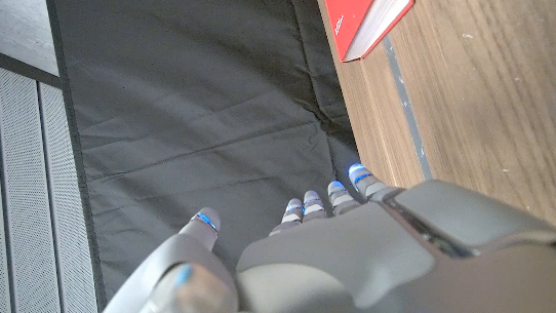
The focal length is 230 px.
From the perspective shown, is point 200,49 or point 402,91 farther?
point 200,49

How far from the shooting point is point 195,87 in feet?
2.09

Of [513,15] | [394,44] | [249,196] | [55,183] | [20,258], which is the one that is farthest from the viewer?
[55,183]

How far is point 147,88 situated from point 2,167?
105.4 cm

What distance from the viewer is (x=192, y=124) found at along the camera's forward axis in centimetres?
63.2

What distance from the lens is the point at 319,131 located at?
1.868 feet

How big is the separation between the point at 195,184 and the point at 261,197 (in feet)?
0.63

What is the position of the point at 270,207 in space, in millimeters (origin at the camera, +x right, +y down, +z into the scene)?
(-22, 122, 583)

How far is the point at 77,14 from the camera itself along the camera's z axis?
724 mm

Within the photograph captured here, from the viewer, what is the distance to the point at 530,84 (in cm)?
12.4

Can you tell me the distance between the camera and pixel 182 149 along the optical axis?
2.083 ft

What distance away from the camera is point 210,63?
24.85 inches

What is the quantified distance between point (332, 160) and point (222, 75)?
364 mm

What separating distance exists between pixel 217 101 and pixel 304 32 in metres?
0.28

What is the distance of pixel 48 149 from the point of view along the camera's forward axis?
4.062 ft

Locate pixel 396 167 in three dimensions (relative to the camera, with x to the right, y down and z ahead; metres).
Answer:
(0.160, 0.015, 0.321)

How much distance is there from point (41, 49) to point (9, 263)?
1.03m

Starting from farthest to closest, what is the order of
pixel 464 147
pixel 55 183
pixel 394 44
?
pixel 55 183
pixel 394 44
pixel 464 147

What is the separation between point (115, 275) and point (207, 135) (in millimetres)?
490

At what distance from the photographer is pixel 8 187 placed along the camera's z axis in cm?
103.0

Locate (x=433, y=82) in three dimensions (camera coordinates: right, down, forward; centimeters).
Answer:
(12.9, -5.7, 20.0)

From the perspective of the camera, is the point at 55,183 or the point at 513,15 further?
the point at 55,183

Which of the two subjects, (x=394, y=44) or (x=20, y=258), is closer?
(x=394, y=44)
